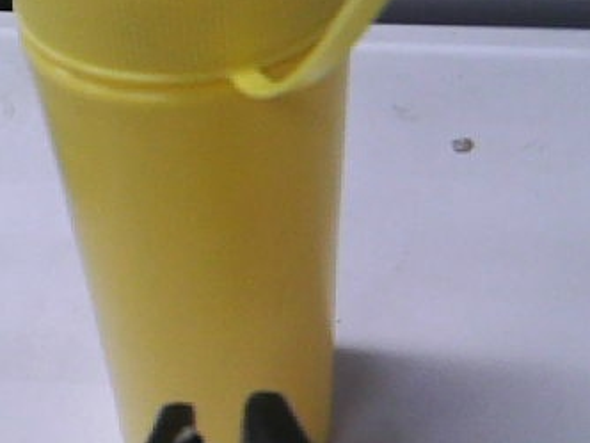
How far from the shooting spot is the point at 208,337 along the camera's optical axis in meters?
0.186

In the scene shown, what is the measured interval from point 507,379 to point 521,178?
9.8 cm

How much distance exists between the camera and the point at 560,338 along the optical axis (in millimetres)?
289

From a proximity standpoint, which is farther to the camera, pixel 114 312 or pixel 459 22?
pixel 459 22

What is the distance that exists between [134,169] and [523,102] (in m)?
0.266

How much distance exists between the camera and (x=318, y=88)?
0.153 m

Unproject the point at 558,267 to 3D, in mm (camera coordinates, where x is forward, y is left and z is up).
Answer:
(312, -91, -16)

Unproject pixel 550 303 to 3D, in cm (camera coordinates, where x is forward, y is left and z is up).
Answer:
(30.0, -8.4, -2.7)

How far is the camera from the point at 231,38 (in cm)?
13.6

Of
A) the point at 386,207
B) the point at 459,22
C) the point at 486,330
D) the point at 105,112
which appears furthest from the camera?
the point at 459,22

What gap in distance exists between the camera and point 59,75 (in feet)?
0.482

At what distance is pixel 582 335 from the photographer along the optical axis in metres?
0.290

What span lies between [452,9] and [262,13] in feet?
1.035

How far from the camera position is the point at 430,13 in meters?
0.435

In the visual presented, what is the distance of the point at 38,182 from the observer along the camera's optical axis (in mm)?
348

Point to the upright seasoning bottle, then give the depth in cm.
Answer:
(191,175), 15.3 cm

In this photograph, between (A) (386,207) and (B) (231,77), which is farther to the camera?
(A) (386,207)

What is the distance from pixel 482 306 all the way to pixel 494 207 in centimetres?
5.1
